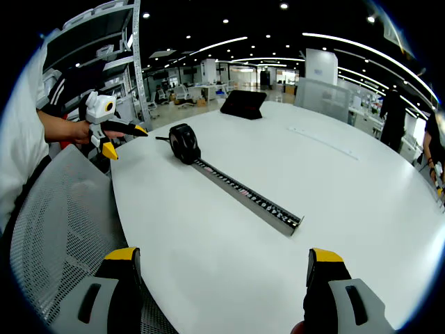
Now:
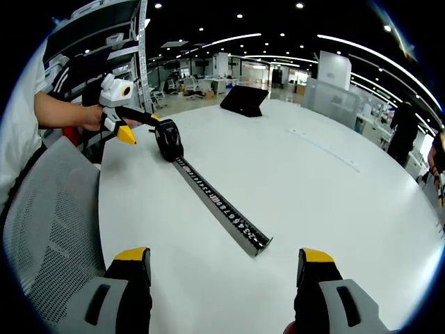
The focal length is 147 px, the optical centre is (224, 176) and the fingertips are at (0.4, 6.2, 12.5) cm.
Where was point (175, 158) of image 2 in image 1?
[193, 160]
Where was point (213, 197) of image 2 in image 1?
[242, 191]
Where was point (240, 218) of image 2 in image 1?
[272, 205]
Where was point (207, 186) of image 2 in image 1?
[233, 182]
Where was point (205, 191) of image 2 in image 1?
[233, 186]
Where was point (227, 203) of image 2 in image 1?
[256, 194]
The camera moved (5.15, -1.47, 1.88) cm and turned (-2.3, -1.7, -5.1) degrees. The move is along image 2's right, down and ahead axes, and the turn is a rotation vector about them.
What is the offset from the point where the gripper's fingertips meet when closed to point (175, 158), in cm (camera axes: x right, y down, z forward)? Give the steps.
Match in image 1: (193, 160)
Lens distortion: too large to triangulate
Depth by eye: about 30.8 cm
Right of the camera: about -10.7 cm
Down from the camera: about -4.0 cm
From the fingertips = (right, down, depth) - fingertips = (-10.7, -4.0, 30.8) - (0.4, 6.2, 12.5) = (-11.1, -10.2, 18.3) cm
Between the fingers? no
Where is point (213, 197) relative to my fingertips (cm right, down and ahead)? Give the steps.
Match in image 1: (242, 191)
Lens distortion: small
With the camera's turn undone = (242, 191) rotated by (2.3, 1.7, 5.1) degrees = (245, 187)
Disparity in x = 245 - 213 = 32 px
Pixels from centre = 245 - 224 = 21 px
Depth = (focal length * move right - pixels from centre * move ahead) / disparity = (147 * 5.15 - 21 * 1.88) / 32 = (757.05 - 39.48) / 32 = 717.57 / 32 = 22.4 cm
Right of the camera = (x - centre x) * depth / focal length = (213 - 224) * 22.4 / 147 = -1.7 cm
Down from the camera = (y - centre y) * depth / focal length = (197 - 176) * 22.4 / 147 = 3.2 cm
From the fingertips = (right, down, depth) - fingertips = (-1.7, 3.2, 22.4) - (0.4, 6.2, 12.5) = (-2.1, -3.0, 9.9) cm
Between the fingers? no
